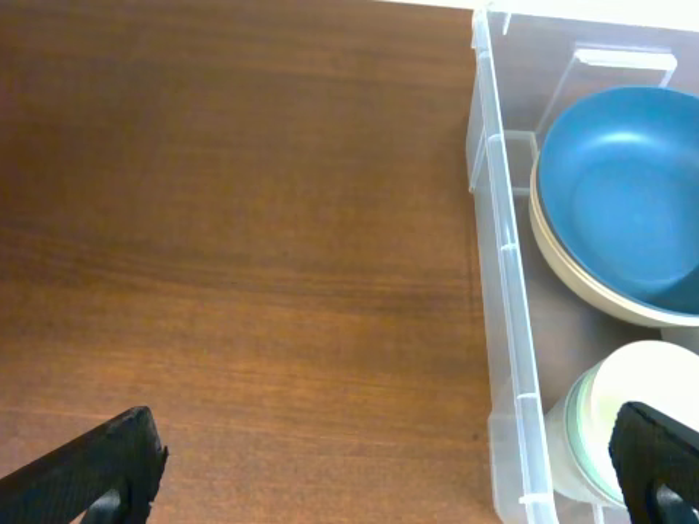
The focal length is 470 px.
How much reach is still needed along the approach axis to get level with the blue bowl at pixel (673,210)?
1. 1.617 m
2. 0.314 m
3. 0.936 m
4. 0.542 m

2.

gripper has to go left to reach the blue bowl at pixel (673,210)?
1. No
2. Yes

1.

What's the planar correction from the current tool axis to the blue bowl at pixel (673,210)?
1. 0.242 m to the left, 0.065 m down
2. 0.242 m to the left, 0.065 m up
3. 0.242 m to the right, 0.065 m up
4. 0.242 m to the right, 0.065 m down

4.

